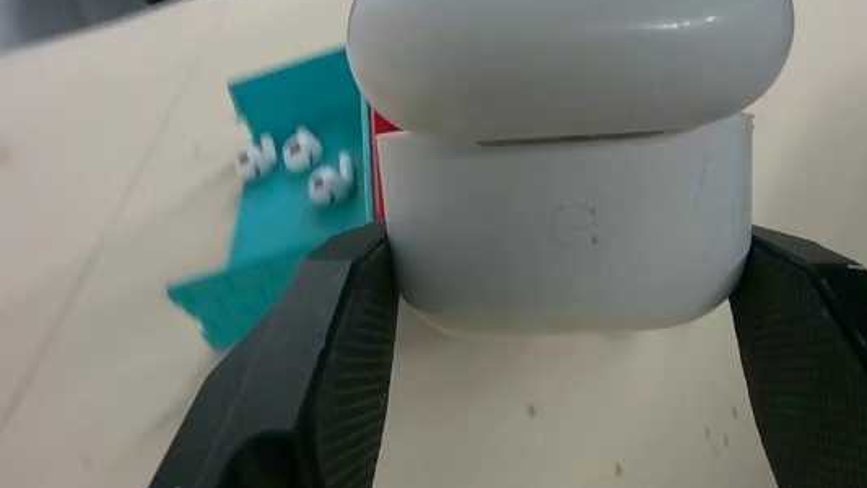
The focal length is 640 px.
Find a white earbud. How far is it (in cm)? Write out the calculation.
Location: (301, 150)
Edge pixels: (286, 165), (315, 136)
Size in pixels = √((315 - 286)² + (165 - 136)²) = 41 px
Actual size ≈ 2.0 cm
Distance from the camera = focal length · actual size / size in pixels = 640 · 2.0 / 41 = 31.2 cm
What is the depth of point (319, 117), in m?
0.340
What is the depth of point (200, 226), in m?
0.312
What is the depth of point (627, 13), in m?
0.073
